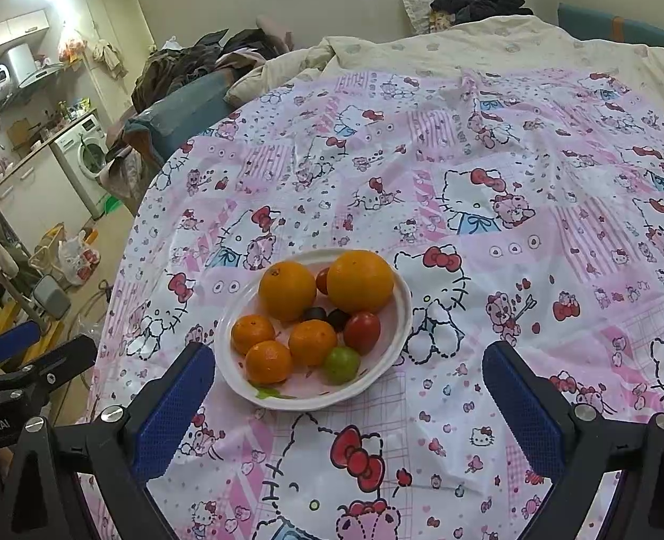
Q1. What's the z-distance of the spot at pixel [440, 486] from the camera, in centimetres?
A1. Around 17.9 centimetres.

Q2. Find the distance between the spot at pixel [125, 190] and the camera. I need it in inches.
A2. It's 31.6 inches away.

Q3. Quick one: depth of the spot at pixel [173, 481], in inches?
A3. Looks like 9.0 inches.

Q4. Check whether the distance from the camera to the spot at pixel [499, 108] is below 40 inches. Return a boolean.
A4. true

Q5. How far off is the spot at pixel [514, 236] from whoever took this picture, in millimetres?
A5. The spot at pixel [514, 236] sits about 319 millimetres away.

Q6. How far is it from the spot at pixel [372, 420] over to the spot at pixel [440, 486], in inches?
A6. Best guess: 3.1 inches.

